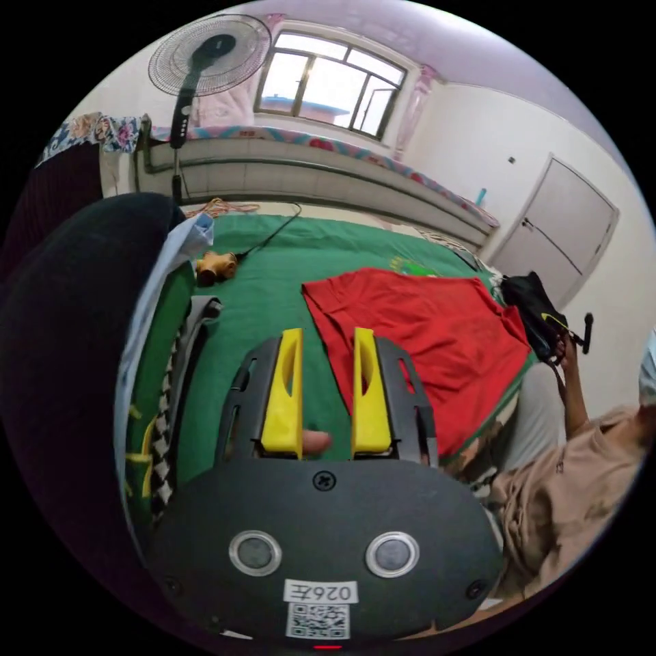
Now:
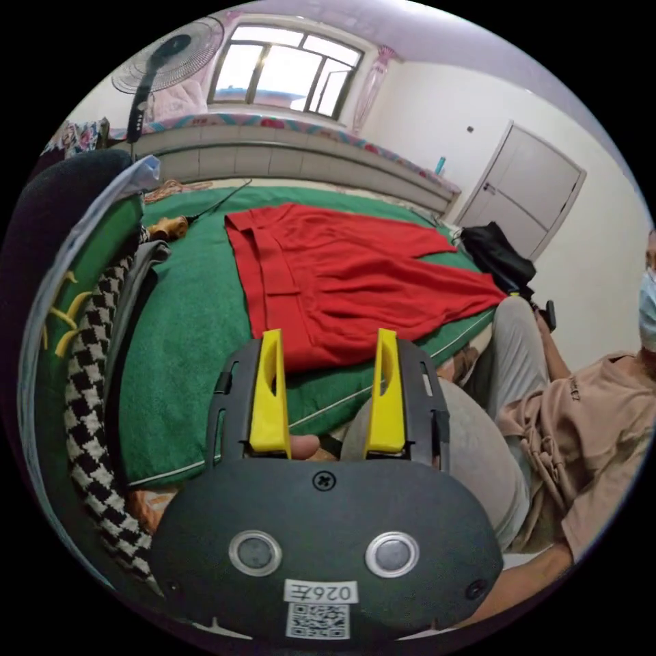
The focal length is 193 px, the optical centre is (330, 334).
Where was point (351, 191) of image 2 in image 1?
[396, 226]
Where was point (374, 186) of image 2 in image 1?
[417, 217]
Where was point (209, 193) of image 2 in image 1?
[257, 222]
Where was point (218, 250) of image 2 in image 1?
[270, 306]
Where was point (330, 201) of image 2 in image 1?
[380, 244]
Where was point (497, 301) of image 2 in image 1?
[527, 364]
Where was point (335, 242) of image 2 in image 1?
[387, 306]
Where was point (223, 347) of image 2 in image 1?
hidden
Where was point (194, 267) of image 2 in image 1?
[246, 325]
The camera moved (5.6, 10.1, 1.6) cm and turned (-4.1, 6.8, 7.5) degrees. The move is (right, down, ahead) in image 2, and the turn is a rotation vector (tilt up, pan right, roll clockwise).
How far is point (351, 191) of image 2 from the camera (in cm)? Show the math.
Same point in image 1: (396, 226)
Lens distortion: too large to triangulate
Depth ~ 84.0 cm
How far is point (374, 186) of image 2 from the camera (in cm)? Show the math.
Same point in image 1: (417, 217)
Lens distortion: too large to triangulate
Depth ~ 140.9 cm
